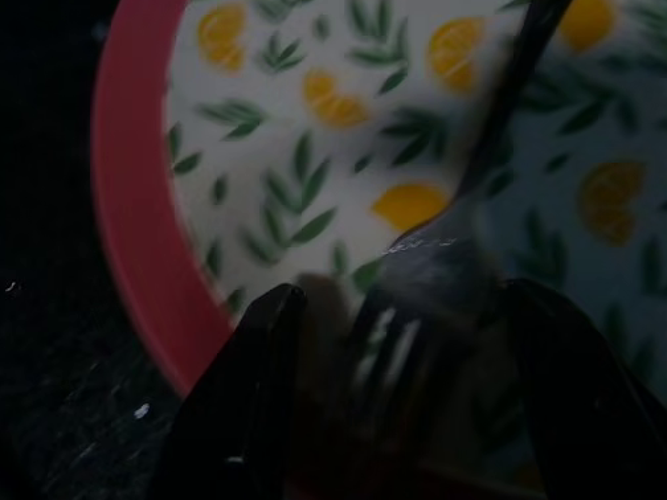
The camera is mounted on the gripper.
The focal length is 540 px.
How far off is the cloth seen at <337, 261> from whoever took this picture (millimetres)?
Cloth not found.

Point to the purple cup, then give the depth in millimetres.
No purple cup in view.

what depth is the plate seen at <293, 134> at
(in millimetres)
121

Please verify whether the lens is less than 60 millimeters from the fork seen at <424, 292>. Return a boolean.
False

